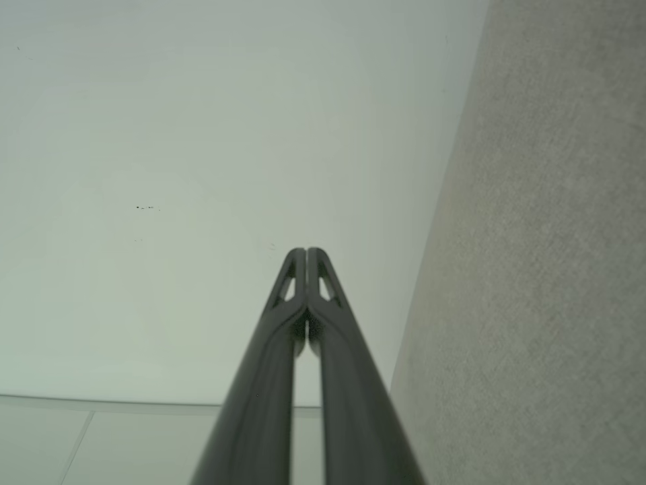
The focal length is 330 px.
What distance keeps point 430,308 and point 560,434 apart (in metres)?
0.213

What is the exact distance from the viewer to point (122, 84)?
1.627ft

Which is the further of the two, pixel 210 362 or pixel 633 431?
pixel 210 362

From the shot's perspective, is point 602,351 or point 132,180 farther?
point 132,180

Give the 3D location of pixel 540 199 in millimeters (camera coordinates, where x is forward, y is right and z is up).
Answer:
(202, 130, 26)

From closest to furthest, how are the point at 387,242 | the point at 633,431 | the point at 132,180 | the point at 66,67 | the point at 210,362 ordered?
the point at 633,431 < the point at 66,67 < the point at 132,180 < the point at 387,242 < the point at 210,362

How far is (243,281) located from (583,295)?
59.7 centimetres

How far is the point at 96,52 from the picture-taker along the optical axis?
1.523 ft

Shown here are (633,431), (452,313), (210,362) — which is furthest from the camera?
(210,362)

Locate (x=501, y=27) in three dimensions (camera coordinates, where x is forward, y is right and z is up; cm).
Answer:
(24.9, 13.5, 16.3)

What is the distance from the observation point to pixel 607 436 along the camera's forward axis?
6.13 inches

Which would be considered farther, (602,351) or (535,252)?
(535,252)

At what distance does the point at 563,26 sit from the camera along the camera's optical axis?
0.183 m

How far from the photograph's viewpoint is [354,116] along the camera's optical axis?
0.539m

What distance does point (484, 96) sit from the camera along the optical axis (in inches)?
10.79

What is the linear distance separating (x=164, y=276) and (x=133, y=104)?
33.8 centimetres

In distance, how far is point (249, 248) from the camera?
0.648 m

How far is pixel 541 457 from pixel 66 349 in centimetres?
97.4

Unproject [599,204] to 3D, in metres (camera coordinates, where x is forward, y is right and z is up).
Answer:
(0.162, 0.133, 0.018)

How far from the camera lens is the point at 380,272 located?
0.708m

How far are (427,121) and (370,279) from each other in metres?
0.329

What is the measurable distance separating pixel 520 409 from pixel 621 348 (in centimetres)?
9.3

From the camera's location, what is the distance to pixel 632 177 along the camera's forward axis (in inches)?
5.69
